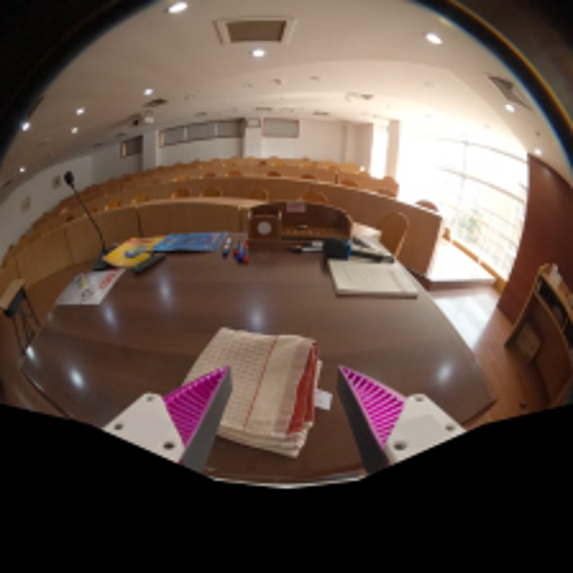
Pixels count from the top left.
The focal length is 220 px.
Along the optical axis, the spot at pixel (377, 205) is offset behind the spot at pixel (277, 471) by 2.3 metres.
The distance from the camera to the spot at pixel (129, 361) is 0.3 metres.
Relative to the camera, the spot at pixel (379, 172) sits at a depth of 5.4 metres.
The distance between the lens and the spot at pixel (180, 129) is 5.3 metres.
